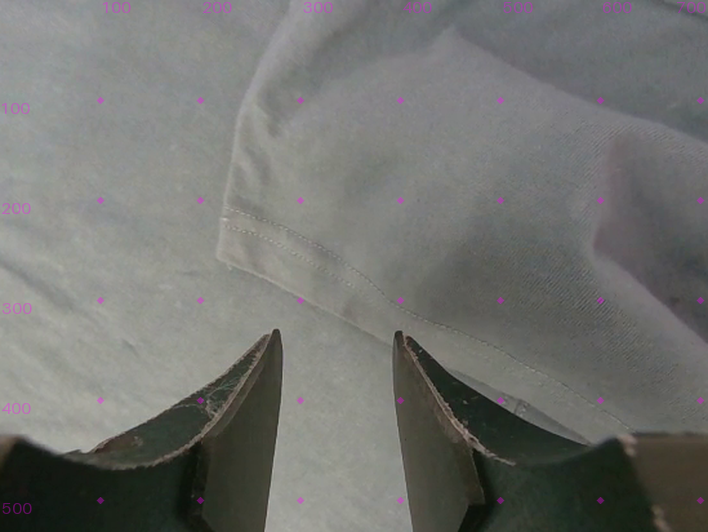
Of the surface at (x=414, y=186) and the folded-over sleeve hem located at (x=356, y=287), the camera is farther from the folded-over sleeve hem located at (x=356, y=287).
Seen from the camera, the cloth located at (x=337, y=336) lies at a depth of 7.3 in.
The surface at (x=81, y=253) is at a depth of 8.0 in.
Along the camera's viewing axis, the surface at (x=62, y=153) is 7.7 in out.
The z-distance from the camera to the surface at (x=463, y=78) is 6.0 in.
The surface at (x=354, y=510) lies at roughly 7.7 in from the camera.
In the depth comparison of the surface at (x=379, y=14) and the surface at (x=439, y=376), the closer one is the surface at (x=439, y=376).
